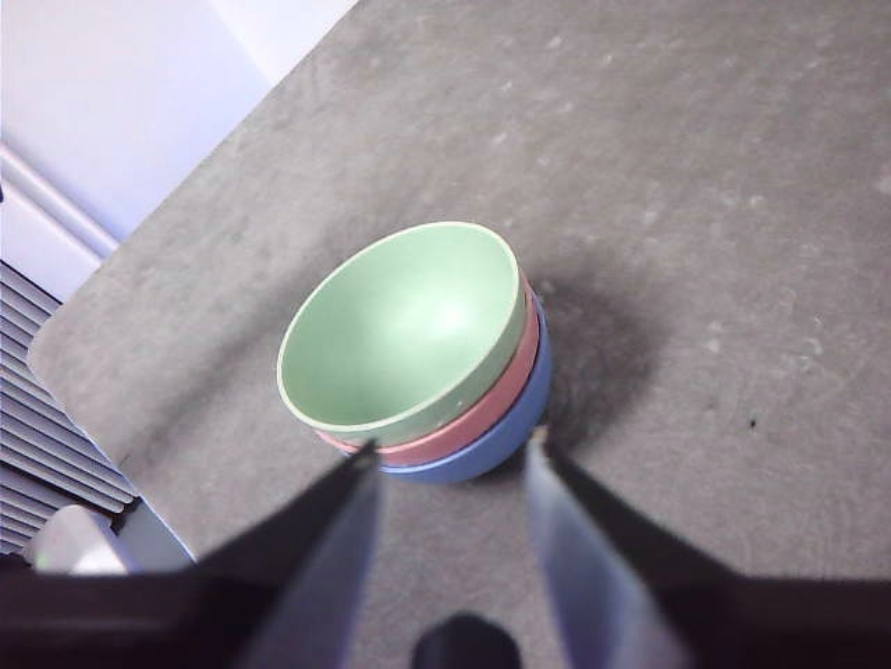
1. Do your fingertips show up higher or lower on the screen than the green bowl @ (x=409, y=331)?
lower
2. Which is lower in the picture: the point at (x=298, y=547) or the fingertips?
the point at (x=298, y=547)
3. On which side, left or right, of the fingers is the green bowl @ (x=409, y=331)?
left
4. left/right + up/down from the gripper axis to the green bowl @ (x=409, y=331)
left by 3.1 cm; down by 8.0 cm
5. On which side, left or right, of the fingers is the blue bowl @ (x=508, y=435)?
right
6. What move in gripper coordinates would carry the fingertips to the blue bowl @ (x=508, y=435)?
right by 2.8 cm; down by 9.7 cm; forward by 17.1 cm
